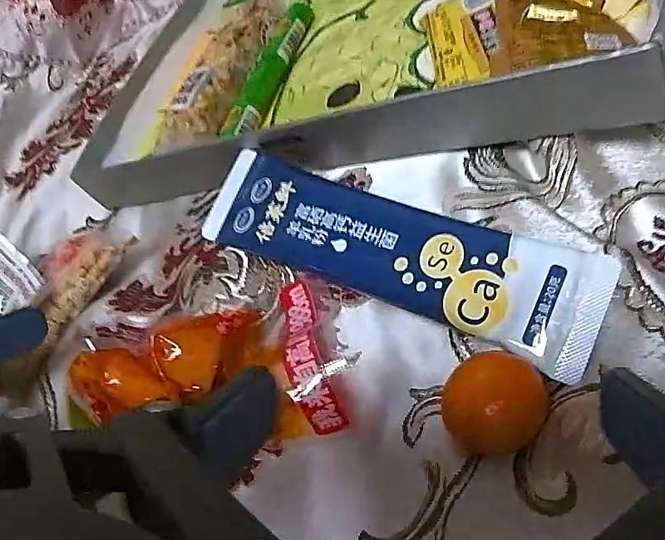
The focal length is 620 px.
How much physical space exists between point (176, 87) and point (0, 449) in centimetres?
40.7

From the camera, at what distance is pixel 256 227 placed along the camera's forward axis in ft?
0.878

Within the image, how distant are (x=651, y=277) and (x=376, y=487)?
11.7 cm

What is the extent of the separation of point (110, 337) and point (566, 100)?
233mm

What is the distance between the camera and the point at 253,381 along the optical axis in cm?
13.0

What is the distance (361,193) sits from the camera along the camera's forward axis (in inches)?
9.71

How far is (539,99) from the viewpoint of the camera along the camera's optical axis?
21.6 cm

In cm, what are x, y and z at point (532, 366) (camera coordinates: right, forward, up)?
(6.4, 19.2, -3.2)

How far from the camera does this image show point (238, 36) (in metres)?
0.369

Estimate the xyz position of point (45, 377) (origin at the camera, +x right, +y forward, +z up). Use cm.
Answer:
(-14.9, 29.3, -5.6)

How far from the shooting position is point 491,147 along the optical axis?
0.250 metres

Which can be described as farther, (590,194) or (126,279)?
(126,279)

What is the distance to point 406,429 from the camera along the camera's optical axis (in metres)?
0.210

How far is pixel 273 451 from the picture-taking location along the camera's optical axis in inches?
9.19

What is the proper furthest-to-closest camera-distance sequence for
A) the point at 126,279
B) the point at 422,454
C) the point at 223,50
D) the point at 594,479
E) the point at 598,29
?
1. the point at 223,50
2. the point at 126,279
3. the point at 598,29
4. the point at 422,454
5. the point at 594,479

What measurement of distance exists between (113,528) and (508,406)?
14.5cm

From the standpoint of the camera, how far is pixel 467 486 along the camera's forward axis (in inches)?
7.37

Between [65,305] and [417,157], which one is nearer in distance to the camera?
[417,157]

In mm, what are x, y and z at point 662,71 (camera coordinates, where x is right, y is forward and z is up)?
(111, 183, 68)

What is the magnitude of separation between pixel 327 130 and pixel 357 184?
2.7 centimetres

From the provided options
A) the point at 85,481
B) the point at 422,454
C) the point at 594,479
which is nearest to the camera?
the point at 85,481

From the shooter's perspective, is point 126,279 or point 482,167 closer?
point 482,167

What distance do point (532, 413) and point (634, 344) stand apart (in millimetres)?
40
